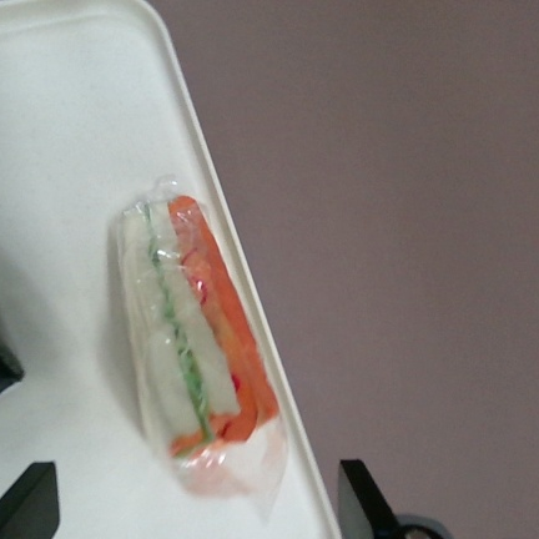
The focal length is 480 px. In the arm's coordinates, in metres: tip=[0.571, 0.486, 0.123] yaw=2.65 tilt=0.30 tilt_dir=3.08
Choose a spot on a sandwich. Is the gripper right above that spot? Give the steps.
Sandwich: pixel (192, 348)
Where the gripper would land: (168, 409)
Gap right in the image ≈ 0.013 m
Gap up in the image ≈ 0.029 m
Image right, in the arm's axes = (cos(yaw), sin(yaw)) = (cos(2.65), sin(2.65)) = (-0.882, 0.472)
Image up, in the arm's axes = (-sin(yaw), cos(yaw)) = (-0.472, -0.882)
Move = gap right * image right + gap up * image up = 0.013 * (-0.882, 0.472) + 0.029 * (-0.472, -0.882) = (-0.025, -0.019) m
Goal = tip + move = (0.571, 0.486) + (-0.025, -0.019) = (0.546, 0.467) m
Length of the move = sqrt((-0.025)^2 + (-0.019)^2) = 0.031 m
Lined up (within 0.02 m)? 0.031 >= 0.02, so no
